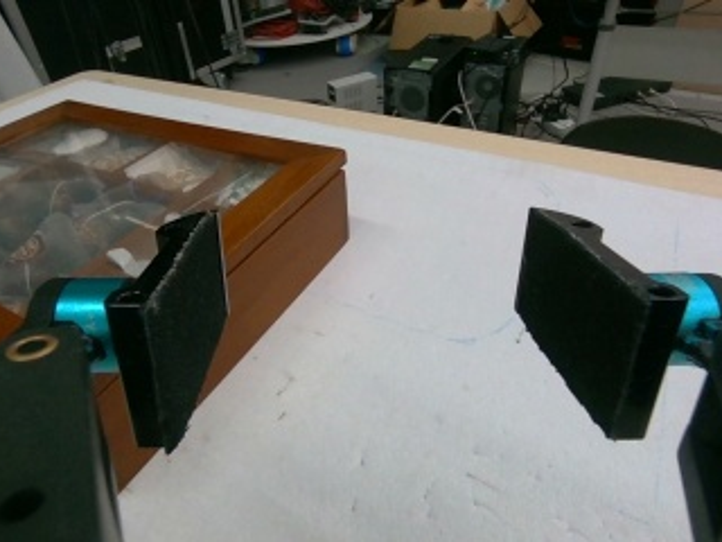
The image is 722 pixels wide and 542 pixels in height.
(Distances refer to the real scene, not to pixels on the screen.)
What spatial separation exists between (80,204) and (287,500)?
0.661 feet

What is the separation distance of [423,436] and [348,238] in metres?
0.149

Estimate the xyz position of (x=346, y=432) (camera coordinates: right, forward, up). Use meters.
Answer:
(-0.007, 0.212, -0.070)

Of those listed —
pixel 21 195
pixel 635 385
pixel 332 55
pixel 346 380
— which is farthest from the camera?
pixel 332 55

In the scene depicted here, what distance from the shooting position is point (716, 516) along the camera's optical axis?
0.226 ft

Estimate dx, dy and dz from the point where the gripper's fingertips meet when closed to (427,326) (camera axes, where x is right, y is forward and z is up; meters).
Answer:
(0.032, 0.146, -0.020)

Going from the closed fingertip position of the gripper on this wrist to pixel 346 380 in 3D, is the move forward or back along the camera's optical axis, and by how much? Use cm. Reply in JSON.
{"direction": "forward", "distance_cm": 12.1}

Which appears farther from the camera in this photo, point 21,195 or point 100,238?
point 21,195

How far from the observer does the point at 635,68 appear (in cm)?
151.7

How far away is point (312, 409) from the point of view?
22.2cm

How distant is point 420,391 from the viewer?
227 mm

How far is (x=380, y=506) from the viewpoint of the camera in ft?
0.611

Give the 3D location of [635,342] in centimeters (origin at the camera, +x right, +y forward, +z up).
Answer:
(4.1, 7.6, -1.1)

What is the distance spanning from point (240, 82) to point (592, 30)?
1.785 m

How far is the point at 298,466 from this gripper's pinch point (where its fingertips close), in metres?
0.118

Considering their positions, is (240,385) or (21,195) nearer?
(240,385)

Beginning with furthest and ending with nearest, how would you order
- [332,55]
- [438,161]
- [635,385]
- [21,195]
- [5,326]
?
1. [332,55]
2. [438,161]
3. [21,195]
4. [5,326]
5. [635,385]

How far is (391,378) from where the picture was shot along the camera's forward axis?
9.21 inches

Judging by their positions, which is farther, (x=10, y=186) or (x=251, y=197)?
(x=10, y=186)

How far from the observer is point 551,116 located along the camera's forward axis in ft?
6.488

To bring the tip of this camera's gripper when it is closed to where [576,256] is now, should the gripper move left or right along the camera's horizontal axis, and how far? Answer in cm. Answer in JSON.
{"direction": "right", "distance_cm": 3.6}

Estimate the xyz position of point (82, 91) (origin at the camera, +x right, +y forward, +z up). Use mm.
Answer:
(-347, 586, 223)

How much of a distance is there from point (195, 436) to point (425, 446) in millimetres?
101

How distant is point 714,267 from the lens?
11.03 inches

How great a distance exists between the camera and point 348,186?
1.237 feet

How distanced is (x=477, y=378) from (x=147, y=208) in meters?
0.191
